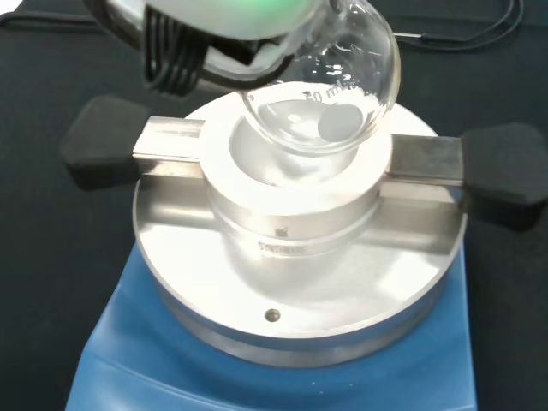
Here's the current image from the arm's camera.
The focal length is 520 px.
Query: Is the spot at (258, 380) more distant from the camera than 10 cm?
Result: Yes.
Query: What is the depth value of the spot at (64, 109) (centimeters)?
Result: 40.6 cm.
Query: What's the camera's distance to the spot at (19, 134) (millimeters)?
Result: 392 mm.
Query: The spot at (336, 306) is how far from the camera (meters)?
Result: 0.196 m.
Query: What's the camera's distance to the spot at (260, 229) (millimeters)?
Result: 203 mm.
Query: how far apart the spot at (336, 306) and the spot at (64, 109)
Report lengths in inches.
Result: 11.9 in.
